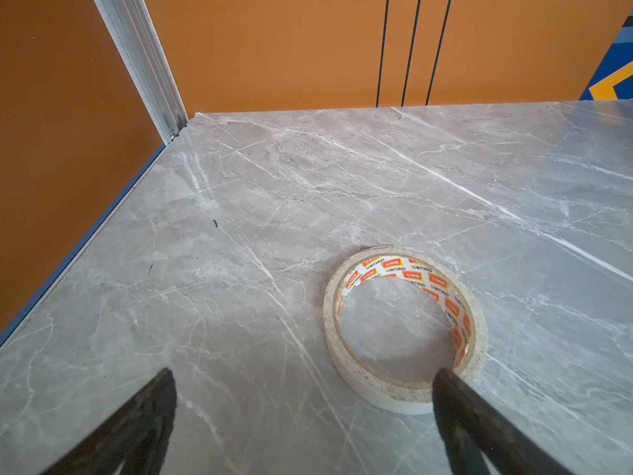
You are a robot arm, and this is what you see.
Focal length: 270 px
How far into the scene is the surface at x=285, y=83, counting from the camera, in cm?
Approximately 40.2 centimeters.
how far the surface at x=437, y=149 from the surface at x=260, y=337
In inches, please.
Approximately 10.7 inches.
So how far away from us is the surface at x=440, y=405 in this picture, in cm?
Approximately 9.0 centimeters.
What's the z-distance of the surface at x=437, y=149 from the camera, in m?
Approximately 0.313 meters.
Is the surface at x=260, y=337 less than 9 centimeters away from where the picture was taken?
No.
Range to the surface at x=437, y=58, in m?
Approximately 0.367 meters.
